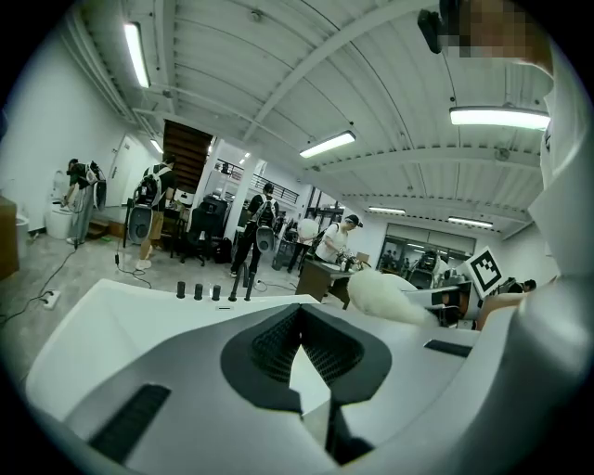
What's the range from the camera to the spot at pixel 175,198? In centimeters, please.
268.4 cm
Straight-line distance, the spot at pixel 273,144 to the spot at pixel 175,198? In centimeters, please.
264.5 cm
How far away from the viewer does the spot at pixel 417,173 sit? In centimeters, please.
212.6 cm
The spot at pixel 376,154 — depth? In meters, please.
2.117 m
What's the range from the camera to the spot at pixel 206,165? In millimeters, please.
2622 mm
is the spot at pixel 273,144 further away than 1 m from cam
yes
